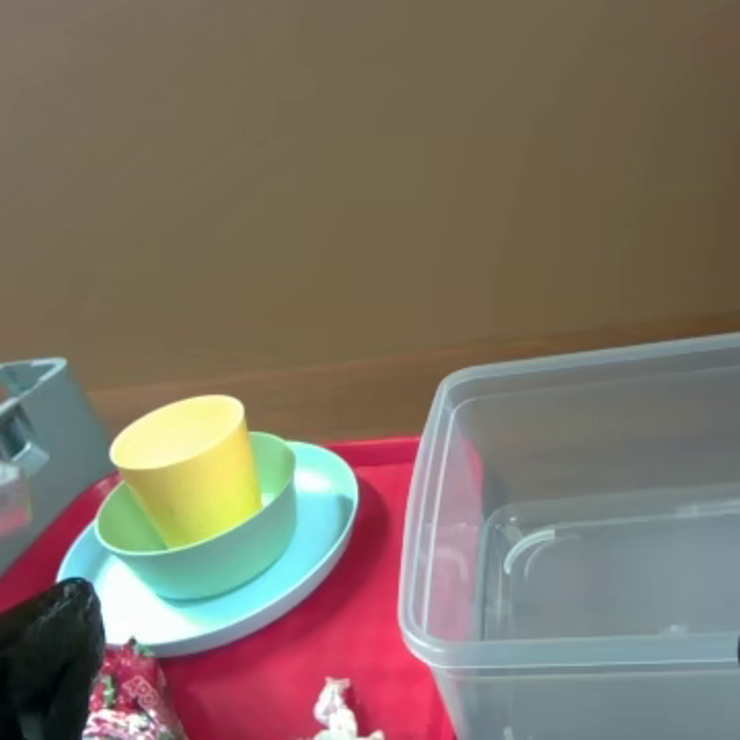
The yellow cup sits on which side of the fingers, left or right?
=> Left
What lateral correction lines the TCP up with the red tray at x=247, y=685? A rough figure will do.
=> Left: 8cm
which way in the cam pic up or down so the jaws face the red tray
=> Down
I want to know how far the yellow cup is from the camera. A rough figure will do.
=> 34cm
Tell me the along-axis distance from the gripper's tips to the red tray. A rough figure will do.
=> 15cm
